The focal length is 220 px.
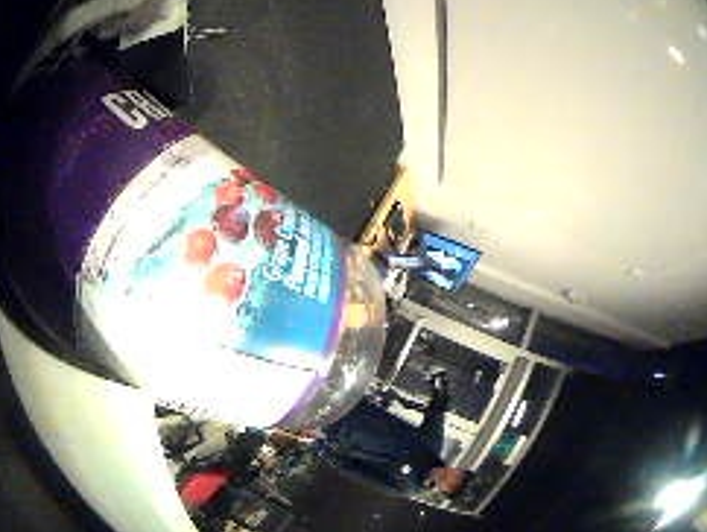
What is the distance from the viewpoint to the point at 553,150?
462 mm

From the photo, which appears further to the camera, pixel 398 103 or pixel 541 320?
pixel 541 320

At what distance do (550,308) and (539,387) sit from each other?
759 mm

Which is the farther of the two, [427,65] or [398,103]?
[398,103]

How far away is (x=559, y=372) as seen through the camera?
1.401 m

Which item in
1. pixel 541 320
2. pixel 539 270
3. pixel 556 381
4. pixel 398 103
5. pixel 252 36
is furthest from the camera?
pixel 541 320

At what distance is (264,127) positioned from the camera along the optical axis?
1.006 ft

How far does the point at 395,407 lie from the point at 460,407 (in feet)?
2.287

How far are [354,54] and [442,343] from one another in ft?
7.039

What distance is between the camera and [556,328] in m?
1.631

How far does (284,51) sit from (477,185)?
868 mm

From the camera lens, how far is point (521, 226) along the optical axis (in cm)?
90.8

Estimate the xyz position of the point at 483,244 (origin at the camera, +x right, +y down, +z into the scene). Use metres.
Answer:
(0.813, -0.117, 1.265)

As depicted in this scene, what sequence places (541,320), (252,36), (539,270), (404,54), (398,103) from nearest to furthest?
(252,36), (404,54), (398,103), (539,270), (541,320)

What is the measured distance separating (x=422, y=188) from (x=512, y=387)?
181.0cm

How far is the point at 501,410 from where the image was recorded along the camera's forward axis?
1.514 m

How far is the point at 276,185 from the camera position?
1.251 ft

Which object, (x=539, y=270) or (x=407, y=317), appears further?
(x=407, y=317)

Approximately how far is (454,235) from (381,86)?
106.3 centimetres

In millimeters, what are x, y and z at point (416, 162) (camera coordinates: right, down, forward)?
(277, -458, 901)

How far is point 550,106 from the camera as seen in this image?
36.0cm

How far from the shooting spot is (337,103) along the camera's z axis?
0.408 metres

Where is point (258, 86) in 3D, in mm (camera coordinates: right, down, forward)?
(-155, -263, 260)
